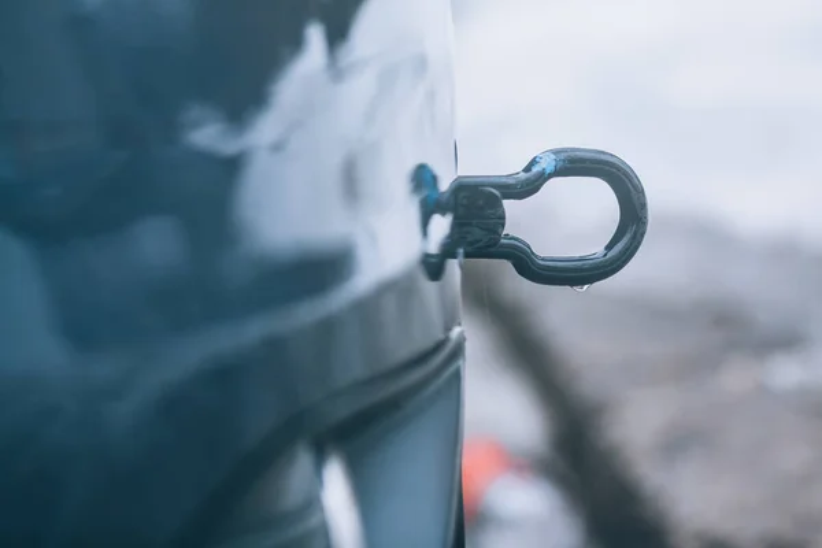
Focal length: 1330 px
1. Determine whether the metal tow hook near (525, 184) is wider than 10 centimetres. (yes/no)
no
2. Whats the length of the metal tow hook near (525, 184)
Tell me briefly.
13 centimetres end to end.
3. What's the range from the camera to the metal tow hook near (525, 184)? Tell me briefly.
That's 73 centimetres.
